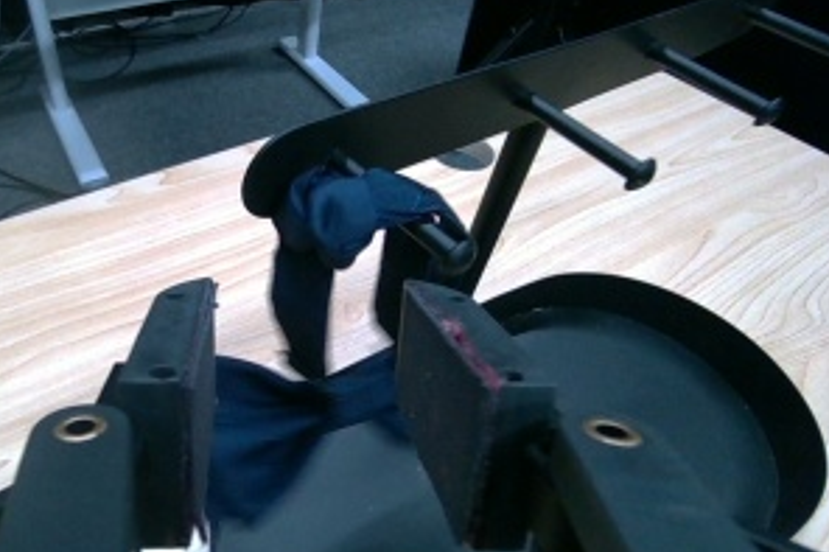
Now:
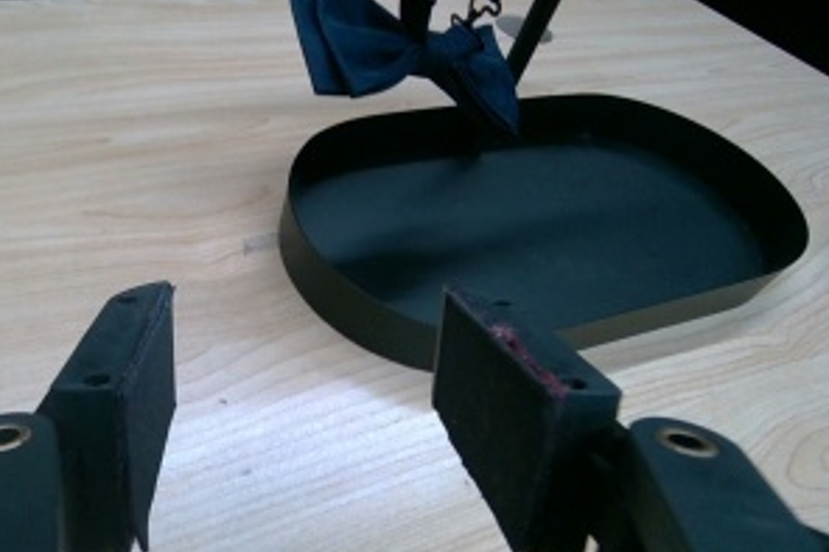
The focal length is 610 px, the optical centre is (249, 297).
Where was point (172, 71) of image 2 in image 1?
[74, 326]
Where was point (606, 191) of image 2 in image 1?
[583, 395]
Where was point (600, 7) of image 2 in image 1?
hidden
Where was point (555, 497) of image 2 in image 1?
on the gripper
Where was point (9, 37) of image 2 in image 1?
out of view
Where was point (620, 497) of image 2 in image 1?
on the gripper
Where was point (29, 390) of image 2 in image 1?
out of view
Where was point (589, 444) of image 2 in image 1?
on the gripper
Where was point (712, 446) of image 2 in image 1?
on the gripper
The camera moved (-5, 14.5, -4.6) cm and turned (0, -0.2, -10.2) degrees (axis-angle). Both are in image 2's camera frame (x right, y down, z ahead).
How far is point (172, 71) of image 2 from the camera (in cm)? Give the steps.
In image 1: (74, 326)
Lens distortion: small
With the camera's turn undone = (74, 326) rotated by (0, 0.2, 10.2) degrees = (74, 295)
Disparity in y = 295 - 71 = 224 px
Pixels from centre = 295 - 297 = -2 px
Depth = (focal length * move down - pixels from centre * move ahead) / disparity = (610 * 14.5 - (-2) * (-4.6)) / 224 = (8845 - 9.2) / 224 = 8835.8 / 224 = 39.4 cm
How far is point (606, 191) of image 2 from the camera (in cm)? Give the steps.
In image 1: (583, 395)
Lens distortion: small
With the camera's turn undone = (583, 395) rotated by (0, 0.2, 10.2) degrees = (563, 453)
Disparity in y = 453 - 191 = 262 px
Pixels from centre = 453 - 297 = 156 px
Depth = (focal length * move down - pixels from centre * move ahead) / disparity = (610 * 14.5 - 156 * (-4.6)) / 262 = (8845 - (-717.6)) / 262 = 9562.6 / 262 = 36.5 cm
